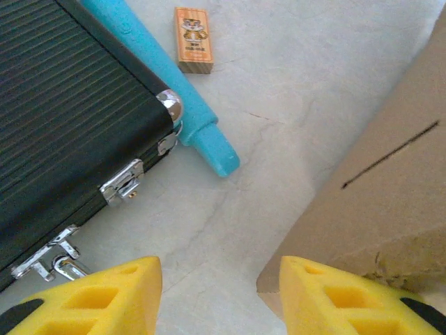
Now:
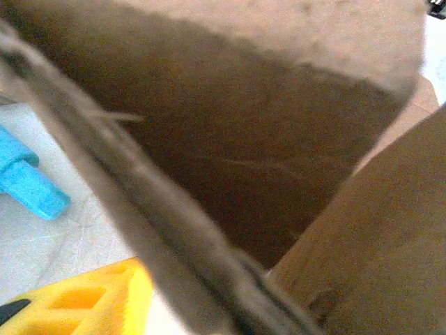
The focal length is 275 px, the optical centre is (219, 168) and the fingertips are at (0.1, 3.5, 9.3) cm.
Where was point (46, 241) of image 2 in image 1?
[211, 193]
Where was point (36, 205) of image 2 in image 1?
[218, 161]
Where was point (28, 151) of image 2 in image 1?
[215, 115]
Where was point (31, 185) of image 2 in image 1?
[217, 144]
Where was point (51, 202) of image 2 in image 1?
[228, 161]
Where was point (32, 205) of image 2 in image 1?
[215, 160]
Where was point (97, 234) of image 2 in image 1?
[250, 198]
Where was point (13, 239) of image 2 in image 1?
[187, 185]
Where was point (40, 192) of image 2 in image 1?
[222, 151]
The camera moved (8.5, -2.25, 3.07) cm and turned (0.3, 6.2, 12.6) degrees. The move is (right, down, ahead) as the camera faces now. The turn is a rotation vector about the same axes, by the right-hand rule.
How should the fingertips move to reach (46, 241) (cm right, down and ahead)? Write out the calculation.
Same point in image 1: (211, 193)
Lens distortion: small
With the camera's turn undone = (211, 193) rotated by (-0.3, -6.2, -12.6) degrees = (187, 199)
Parallax in x = 187 − 46 = 141 px
Pixels from centre = 187 − 219 = -32 px
Depth = (focal length × move right − pixels from centre × move ahead) / parallax = (275 × 8.5 − (-32) × 3.07) / 141 = (2337.5 − (-98.24)) / 141 = 2435.74 / 141 = 17.3 cm
Right of the camera = (x − centre x) × depth / focal length = (46 − 219) × 17.3 / 275 = -10.9 cm
Down from the camera = (y − centre y) × depth / focal length = (241 − 168) × 17.3 / 275 = 4.6 cm
From the fingertips = (right, down, depth) − fingertips = (-10.9, 4.6, 17.3) − (0.1, 3.5, 9.3) = (-11.0, 1.1, 8.0) cm
Between the fingers? no
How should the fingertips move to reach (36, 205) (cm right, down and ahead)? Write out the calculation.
Same point in image 1: (218, 161)
Lens distortion: small
With the camera's turn undone = (218, 161) rotated by (-0.3, -6.2, -12.6) degrees = (187, 166)
Parallax in x = 187 − 36 = 151 px
Pixels from centre = 187 − 219 = -32 px
Depth = (focal length × move right − pixels from centre × move ahead) / parallax = (275 × 8.5 − (-32) × 3.07) / 151 = (2337.5 − (-98.24)) / 151 = 2435.74 / 151 = 16.1 cm
Right of the camera = (x − centre x) × depth / focal length = (36 − 219) × 16.1 / 275 = -10.7 cm
Down from the camera = (y − centre y) × depth / focal length = (205 − 168) × 16.1 / 275 = 2.2 cm
From the fingertips = (right, down, depth) − fingertips = (-10.7, 2.2, 16.1) − (0.1, 3.5, 9.3) = (-10.8, -1.3, 6.8) cm
Between the fingers? no
